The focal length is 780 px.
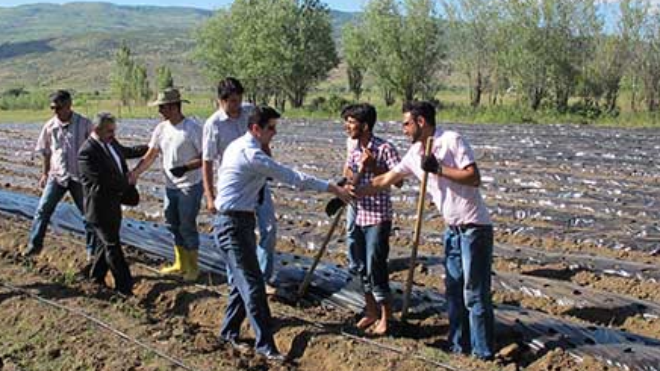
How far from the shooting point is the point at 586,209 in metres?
12.8

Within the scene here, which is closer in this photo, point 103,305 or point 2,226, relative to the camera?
point 103,305

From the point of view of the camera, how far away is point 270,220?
21.8 ft

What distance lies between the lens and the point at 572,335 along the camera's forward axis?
6.09 meters

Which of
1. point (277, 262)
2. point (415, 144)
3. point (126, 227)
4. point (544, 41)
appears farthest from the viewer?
point (544, 41)

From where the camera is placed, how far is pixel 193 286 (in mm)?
7722

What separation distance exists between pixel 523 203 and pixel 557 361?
25.7 feet

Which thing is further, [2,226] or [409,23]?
[409,23]

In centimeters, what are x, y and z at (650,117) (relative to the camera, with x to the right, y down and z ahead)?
(1357, -290, 3384)

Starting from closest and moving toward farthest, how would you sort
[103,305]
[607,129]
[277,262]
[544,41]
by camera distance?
[103,305]
[277,262]
[607,129]
[544,41]

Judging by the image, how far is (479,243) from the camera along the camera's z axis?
17.9 ft

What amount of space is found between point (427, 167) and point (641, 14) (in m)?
40.8

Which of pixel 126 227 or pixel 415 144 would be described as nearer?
pixel 415 144

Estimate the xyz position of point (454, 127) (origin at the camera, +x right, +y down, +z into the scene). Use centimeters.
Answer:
(525, -243, 3317)

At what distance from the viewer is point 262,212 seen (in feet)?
21.8

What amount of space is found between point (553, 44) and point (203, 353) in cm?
3763

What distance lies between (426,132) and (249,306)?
6.11 ft

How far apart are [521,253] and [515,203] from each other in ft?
13.1

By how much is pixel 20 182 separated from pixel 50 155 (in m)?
9.17

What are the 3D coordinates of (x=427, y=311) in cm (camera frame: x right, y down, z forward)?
(84, 109, 680)

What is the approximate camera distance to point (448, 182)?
219 inches

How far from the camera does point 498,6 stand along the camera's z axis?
1736 inches

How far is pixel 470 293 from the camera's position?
5.61 metres
